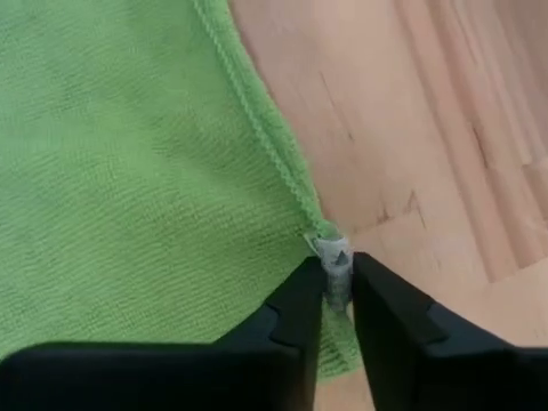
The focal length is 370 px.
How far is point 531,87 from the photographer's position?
0.461 ft

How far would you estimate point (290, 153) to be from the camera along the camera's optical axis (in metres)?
0.14

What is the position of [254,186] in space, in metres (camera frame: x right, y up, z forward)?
(-0.007, 0.007, 0.137)

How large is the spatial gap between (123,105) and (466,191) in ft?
0.44

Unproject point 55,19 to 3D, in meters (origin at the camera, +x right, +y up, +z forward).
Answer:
(-0.080, 0.069, 0.144)

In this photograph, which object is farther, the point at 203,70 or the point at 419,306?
the point at 203,70

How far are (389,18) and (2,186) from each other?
0.16 m

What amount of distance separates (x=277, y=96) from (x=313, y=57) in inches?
0.82

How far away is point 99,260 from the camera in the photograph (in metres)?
0.14

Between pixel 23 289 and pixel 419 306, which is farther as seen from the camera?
pixel 23 289

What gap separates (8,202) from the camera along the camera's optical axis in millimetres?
142

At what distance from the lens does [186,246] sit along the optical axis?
0.14 m

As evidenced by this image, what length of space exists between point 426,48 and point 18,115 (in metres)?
0.16

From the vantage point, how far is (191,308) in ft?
0.45

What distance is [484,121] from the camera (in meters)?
0.14

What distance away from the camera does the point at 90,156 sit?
0.462 ft

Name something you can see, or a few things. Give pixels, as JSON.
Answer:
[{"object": "hem", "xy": [333, 256]}]
